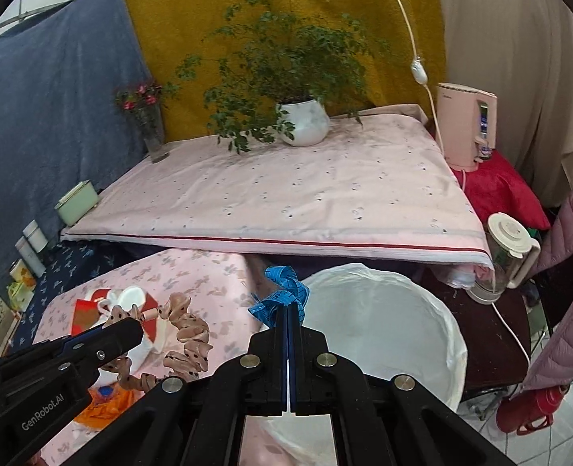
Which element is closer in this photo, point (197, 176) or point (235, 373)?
point (235, 373)

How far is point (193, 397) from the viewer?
0.206ft

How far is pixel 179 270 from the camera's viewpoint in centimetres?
44.4

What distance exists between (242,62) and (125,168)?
833mm

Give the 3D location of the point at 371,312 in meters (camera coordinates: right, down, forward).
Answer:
(0.131, 0.120, 0.353)

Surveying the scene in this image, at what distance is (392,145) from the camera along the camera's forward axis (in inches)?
24.07

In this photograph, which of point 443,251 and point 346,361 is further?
point 443,251

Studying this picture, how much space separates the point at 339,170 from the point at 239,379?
53.4 cm

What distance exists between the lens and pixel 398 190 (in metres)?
0.448

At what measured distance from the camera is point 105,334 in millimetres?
102

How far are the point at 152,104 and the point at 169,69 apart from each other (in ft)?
0.614

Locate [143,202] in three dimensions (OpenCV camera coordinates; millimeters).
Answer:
(-441, -101, 677)

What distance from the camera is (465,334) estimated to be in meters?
0.458

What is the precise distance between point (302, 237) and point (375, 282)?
5.32 inches

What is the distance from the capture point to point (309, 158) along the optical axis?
62.9cm

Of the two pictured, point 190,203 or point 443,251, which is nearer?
point 443,251

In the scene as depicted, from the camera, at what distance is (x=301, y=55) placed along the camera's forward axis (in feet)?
1.776
